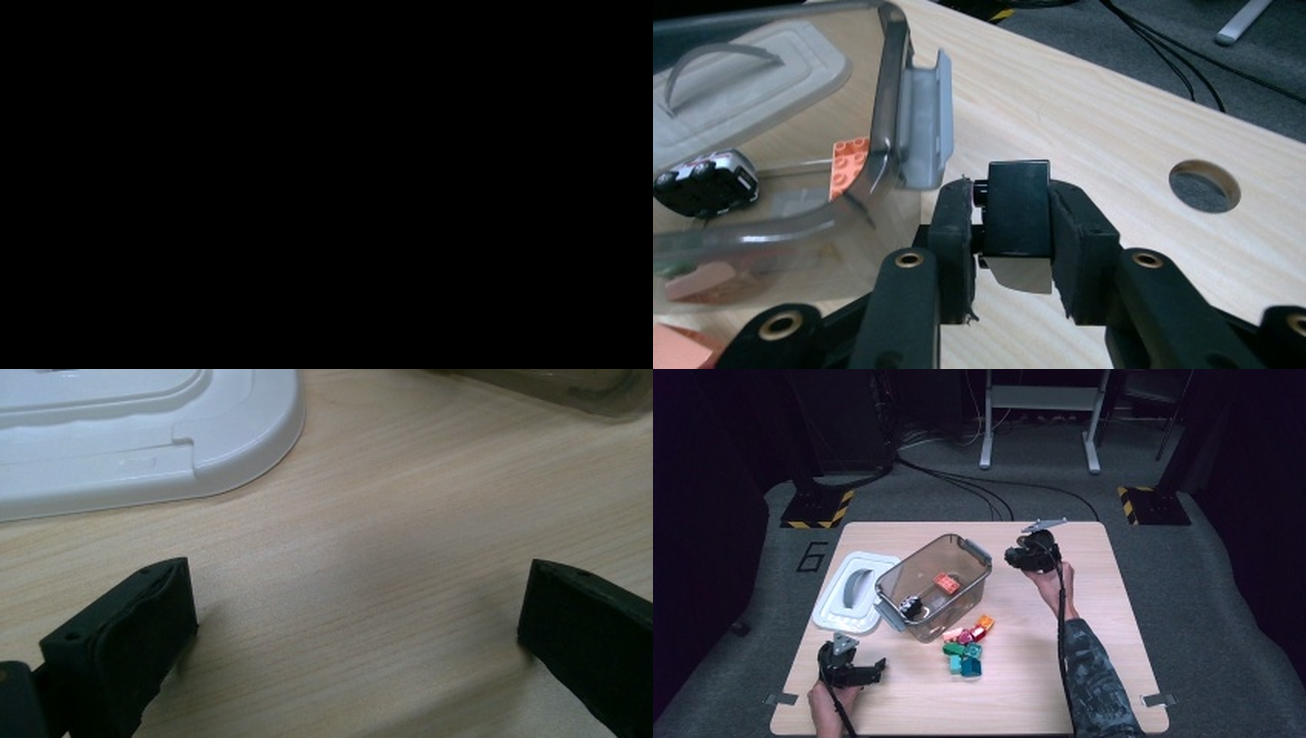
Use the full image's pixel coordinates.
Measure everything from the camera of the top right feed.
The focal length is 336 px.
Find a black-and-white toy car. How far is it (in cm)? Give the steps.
Position in the image: (706, 183)
Opposite edges: (697, 159), (714, 215)
Size in pixels = sqrt((714 - 697)^2 + (215 - 159)^2) = 59 px
Real size ≈ 4.7 cm
Distance from the camera = focal length * real size / size in pixels = 336 * 4.7 / 59 = 26.8 cm
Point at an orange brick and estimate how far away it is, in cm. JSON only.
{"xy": [849, 165], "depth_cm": 26.7}
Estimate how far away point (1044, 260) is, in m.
0.09
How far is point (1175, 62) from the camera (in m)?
1.27
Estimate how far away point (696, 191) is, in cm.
25.4
